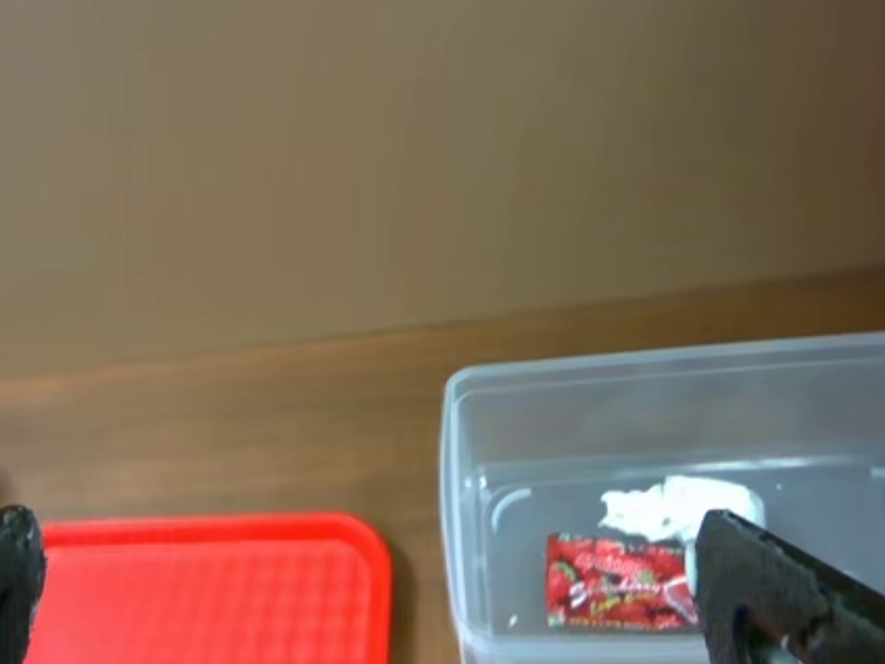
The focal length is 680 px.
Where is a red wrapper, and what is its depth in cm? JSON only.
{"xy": [616, 585], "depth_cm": 38.8}
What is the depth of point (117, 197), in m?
0.579
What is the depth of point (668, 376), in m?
0.421
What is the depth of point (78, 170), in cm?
56.6
